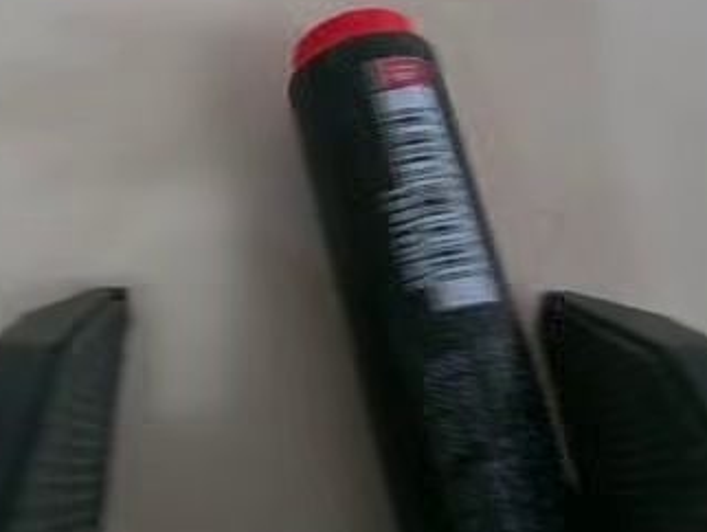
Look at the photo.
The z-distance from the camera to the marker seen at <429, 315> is 0.088 m.
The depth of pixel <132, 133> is 0.109 m.
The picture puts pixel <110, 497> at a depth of 0.094 m.
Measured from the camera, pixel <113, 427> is 0.093 m away.
